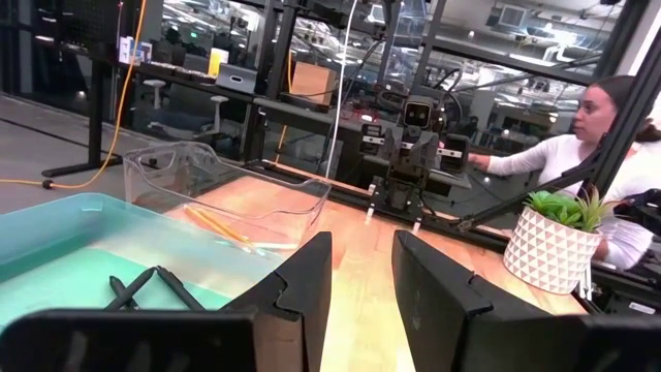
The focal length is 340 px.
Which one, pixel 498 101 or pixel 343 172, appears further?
pixel 498 101

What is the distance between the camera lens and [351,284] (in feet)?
1.508

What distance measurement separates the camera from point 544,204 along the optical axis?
24.38 inches

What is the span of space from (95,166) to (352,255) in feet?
9.874

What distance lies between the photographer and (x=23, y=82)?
392.3 centimetres

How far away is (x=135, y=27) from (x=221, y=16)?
1.535 meters

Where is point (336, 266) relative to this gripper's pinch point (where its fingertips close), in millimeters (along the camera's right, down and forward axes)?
(-6, 95, 390)

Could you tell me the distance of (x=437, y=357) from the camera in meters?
0.072

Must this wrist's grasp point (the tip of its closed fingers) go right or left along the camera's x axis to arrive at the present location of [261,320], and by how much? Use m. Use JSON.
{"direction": "left", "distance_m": 0.018}

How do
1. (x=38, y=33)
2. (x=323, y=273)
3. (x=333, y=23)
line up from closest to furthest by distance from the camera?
(x=323, y=273) < (x=333, y=23) < (x=38, y=33)

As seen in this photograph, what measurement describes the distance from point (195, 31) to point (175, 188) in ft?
11.818

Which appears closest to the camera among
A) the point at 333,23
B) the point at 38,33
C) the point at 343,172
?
the point at 343,172

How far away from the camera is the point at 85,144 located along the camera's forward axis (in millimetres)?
3205

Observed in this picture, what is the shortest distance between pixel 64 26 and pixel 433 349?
286.9cm

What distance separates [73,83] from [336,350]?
4.832m

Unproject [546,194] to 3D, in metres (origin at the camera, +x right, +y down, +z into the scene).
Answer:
(0.414, 0.010, 0.645)

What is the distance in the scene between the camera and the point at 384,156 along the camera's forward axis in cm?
60.9

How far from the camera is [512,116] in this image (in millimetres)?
3445

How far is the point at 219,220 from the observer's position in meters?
0.533

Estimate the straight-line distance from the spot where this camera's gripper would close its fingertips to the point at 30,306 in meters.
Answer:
0.339

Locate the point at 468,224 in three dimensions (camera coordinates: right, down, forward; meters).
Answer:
(0.294, 0.077, 0.729)

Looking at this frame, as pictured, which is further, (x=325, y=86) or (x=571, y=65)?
(x=571, y=65)

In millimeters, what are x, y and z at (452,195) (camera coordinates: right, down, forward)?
(379, 20, 1060)

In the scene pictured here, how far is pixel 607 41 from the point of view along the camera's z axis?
3172 millimetres

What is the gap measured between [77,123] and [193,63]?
244.6 centimetres

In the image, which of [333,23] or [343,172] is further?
[333,23]

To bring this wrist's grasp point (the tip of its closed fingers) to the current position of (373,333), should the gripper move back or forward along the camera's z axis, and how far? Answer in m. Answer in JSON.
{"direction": "forward", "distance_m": 0.265}
